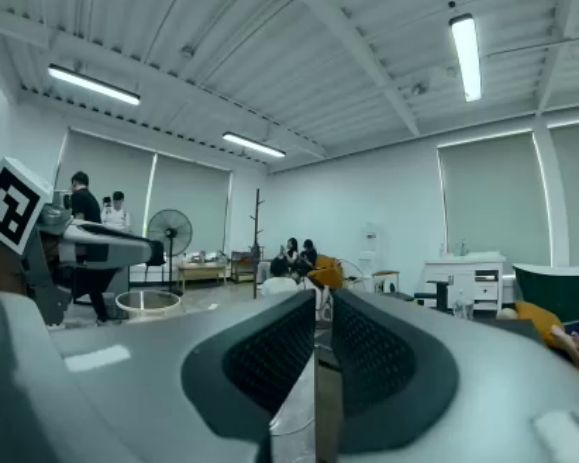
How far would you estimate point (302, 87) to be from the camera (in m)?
2.165

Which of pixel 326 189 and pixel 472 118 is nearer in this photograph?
pixel 472 118

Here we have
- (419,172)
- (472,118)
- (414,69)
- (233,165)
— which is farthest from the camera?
(233,165)

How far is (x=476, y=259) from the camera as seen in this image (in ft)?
6.634

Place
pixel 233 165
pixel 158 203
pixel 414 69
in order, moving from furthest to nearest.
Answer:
pixel 233 165 > pixel 158 203 > pixel 414 69

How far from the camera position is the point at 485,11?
0.675m

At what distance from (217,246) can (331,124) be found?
3550 millimetres

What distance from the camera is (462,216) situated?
8.281 ft

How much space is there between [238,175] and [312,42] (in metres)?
3.682

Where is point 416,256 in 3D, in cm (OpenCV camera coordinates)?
(193.0, 46.2, 299.2)

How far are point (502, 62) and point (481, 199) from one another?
1878 millimetres

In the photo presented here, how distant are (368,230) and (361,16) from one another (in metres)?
2.978

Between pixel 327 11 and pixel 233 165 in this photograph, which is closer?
pixel 327 11

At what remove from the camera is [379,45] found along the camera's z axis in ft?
4.506

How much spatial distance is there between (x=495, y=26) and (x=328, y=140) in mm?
3007

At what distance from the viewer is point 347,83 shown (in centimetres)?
200.0

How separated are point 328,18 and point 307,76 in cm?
90.8

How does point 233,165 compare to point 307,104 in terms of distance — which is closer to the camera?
point 307,104

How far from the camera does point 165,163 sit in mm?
4030

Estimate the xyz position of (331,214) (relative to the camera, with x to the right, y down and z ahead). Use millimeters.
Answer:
(817, -318, 4111)

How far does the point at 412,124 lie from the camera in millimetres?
2410

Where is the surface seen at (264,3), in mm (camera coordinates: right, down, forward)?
(-275, -1718, 1078)

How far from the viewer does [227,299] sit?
3609mm
